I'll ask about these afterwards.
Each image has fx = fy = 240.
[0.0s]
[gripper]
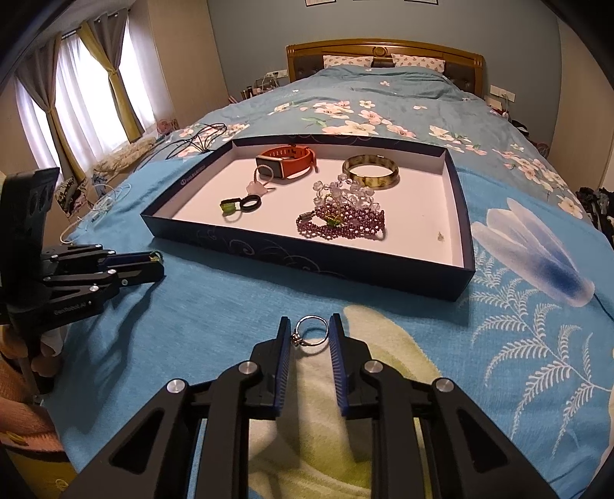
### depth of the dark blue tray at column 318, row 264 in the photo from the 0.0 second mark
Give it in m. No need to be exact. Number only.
0.15

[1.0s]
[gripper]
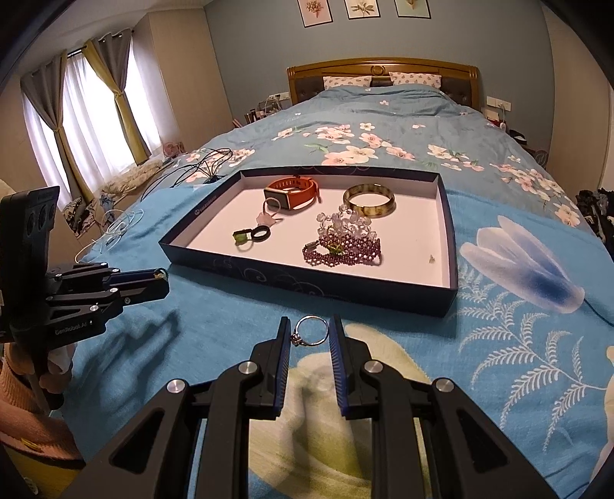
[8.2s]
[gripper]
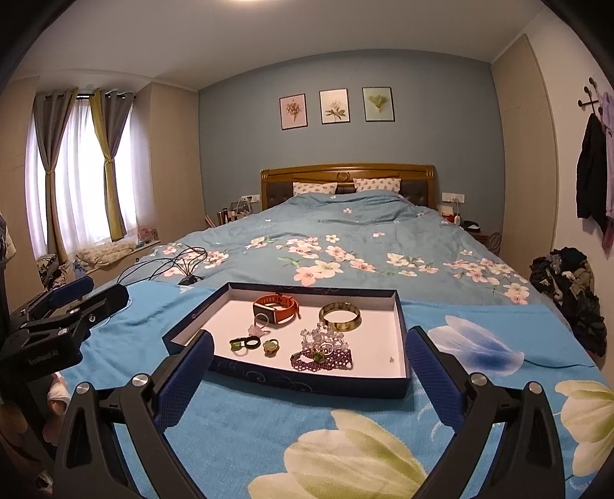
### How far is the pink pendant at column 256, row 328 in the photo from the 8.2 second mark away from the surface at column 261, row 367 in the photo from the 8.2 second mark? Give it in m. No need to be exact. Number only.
0.10

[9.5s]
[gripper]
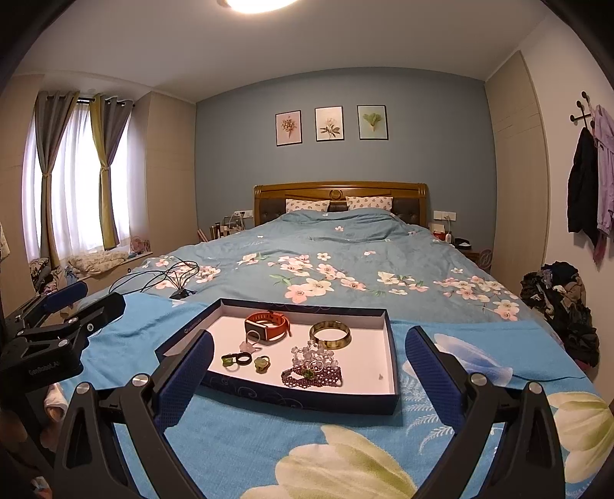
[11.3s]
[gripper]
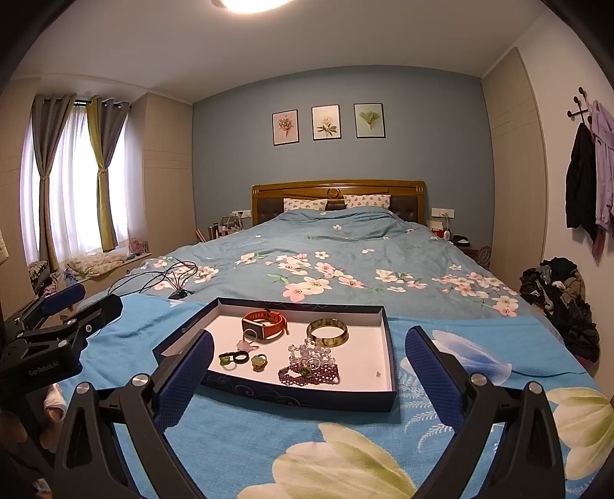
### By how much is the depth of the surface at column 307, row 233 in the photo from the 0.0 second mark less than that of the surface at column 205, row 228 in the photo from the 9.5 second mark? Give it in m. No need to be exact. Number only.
2.71

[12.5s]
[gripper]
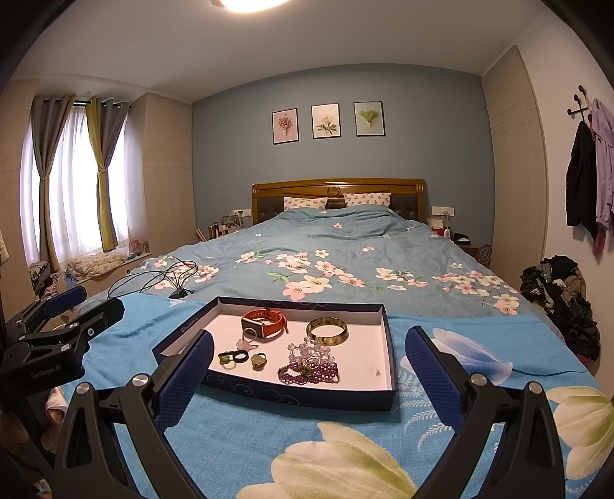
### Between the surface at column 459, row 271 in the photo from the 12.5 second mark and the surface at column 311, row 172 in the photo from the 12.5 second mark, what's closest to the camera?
surface at column 459, row 271 in the photo from the 12.5 second mark

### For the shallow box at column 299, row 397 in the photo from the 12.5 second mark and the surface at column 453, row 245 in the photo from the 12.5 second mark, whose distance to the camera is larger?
surface at column 453, row 245 in the photo from the 12.5 second mark

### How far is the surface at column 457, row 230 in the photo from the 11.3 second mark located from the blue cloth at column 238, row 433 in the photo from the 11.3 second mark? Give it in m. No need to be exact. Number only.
2.59

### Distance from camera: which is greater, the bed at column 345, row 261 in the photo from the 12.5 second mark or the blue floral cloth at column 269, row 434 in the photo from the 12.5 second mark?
bed

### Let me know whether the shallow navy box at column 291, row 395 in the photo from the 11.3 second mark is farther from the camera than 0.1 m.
yes

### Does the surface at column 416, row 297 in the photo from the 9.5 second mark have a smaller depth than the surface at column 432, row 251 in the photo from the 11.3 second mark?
yes

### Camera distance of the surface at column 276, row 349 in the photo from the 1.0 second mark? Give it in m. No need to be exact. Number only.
0.09

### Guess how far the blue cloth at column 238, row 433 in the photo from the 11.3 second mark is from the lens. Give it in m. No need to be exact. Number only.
0.18

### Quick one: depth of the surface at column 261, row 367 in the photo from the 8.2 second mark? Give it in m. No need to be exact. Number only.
0.22

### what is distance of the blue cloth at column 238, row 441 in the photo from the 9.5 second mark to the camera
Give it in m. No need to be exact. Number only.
0.17

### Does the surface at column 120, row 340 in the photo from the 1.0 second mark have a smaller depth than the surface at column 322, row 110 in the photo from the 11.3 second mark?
yes

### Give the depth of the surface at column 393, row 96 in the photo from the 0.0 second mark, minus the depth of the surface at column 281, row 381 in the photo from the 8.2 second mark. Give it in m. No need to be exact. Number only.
0.70

